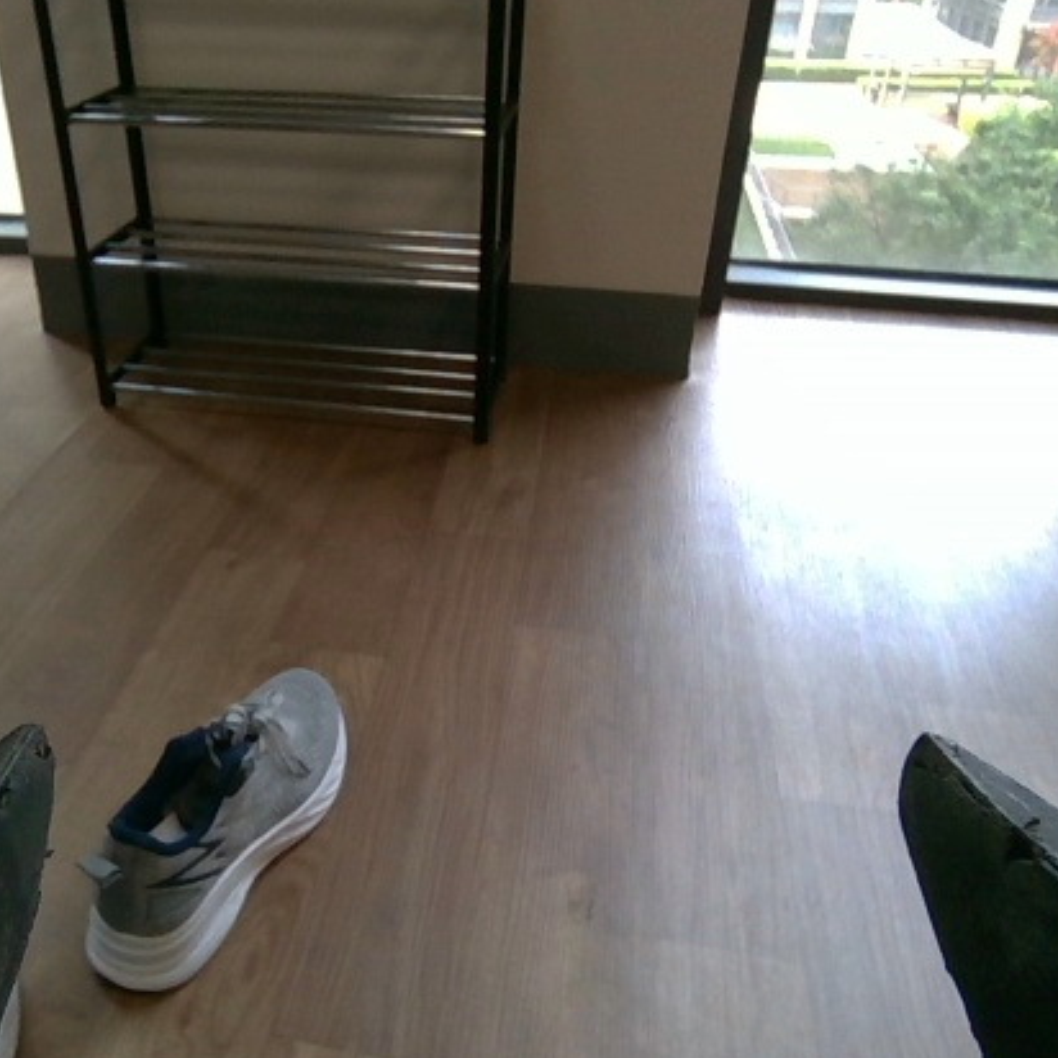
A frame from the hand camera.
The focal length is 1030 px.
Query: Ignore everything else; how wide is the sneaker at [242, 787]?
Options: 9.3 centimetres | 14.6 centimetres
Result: 9.3 centimetres
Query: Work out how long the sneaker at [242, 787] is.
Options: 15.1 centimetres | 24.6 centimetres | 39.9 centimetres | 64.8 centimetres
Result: 24.6 centimetres
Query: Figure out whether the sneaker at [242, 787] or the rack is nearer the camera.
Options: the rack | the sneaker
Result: the sneaker
